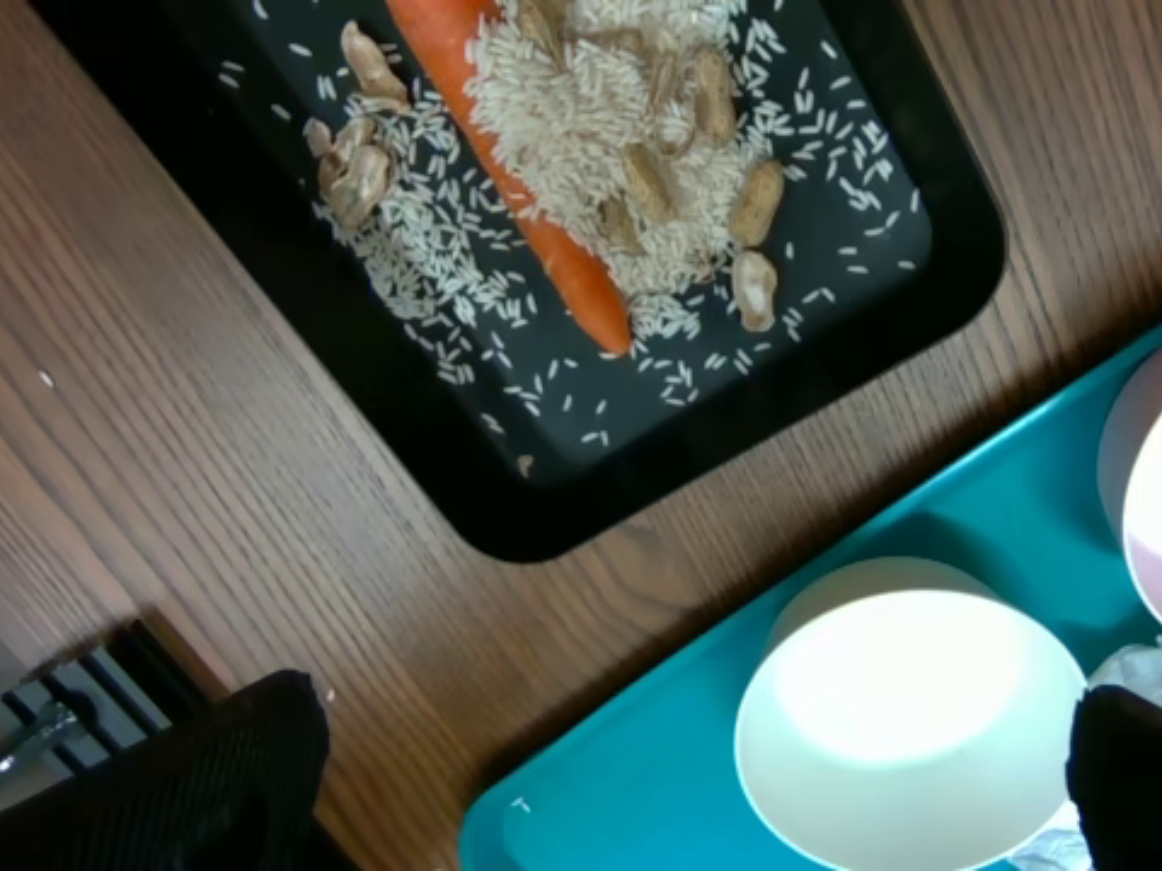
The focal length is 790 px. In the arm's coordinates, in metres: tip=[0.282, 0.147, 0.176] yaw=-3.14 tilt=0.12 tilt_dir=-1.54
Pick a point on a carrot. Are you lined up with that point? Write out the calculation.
Carrot: pixel (441, 56)
Going straight down, the gripper lands at: (700, 359)
Error right in the picture ≈ -0.071 m
Error up in the picture ≈ 0.089 m
Picture right, in the arm's axes = (cos(yaw), sin(yaw)) = (cos(-3.14), sin(-3.14)) = (-1.000, -0.002)
Picture up, in the arm's axes = (-sin(yaw), cos(yaw)) = (0.002, -1.000)
Move = error right × picture right + error up × picture up = -0.071 × (-1.000, -0.002) + 0.089 × (0.002, -1.000) = (0.071, -0.089) m
Target = tip + move = (0.282, 0.147) + (0.071, -0.089) = (0.353, 0.058) m
Distance to move = √(0.071² + (-0.089)²) = 0.114 m
Lined up (within 0.02 m)? 0.114 ≥ 0.02, so no
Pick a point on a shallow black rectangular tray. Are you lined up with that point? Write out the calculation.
Shallow black rectangular tray: pixel (231, 156)
Going straight down, the gripper lands at: (700, 359)
Error right in the picture ≈ -0.144 m
Error up in the picture ≈ 0.064 m
Picture right, in the arm's axes = (cos(yaw), sin(yaw)) = (cos(-3.14), sin(-3.14)) = (-1.000, -0.002)
Picture up, in the arm's axes = (-sin(yaw), cos(yaw)) = (0.002, -1.000)
Move = error right × picture right + error up × picture up = -0.144 × (-1.000, -0.002) + 0.064 × (0.002, -1.000) = (0.144, -0.064) m
Target = tip + move = (0.282, 0.147) + (0.144, -0.064) = (0.426, 0.083) m
Distance to move = √(0.144² + (-0.064)²) = 0.158 m
Lined up (within 0.02 m)? 0.158 ≥ 0.02, so no
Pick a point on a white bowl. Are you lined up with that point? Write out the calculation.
White bowl: pixel (904, 724)
Going straight down, the gripper lands at: (700, 359)
Error right in the picture ≈ 0.082 m
Error up in the picture ≈ -0.144 m
Picture right, in the arm's axes = (cos(yaw), sin(yaw)) = (cos(-3.14), sin(-3.14)) = (-1.000, -0.002)
Picture up, in the arm's axes = (-sin(yaw), cos(yaw)) = (0.002, -1.000)
Move = error right × picture right + error up × picture up = 0.082 × (-1.000, -0.002) + (-0.144) × (0.002, -1.000) = (-0.082, 0.144) m
Target = tip + move = (0.282, 0.147) + (-0.082, 0.144) = (0.200, 0.291) m
Distance to move = √((-0.082)² + 0.144²) = 0.166 m
Lined up (within 0.02 m)? 0.166 ≥ 0.02, so no
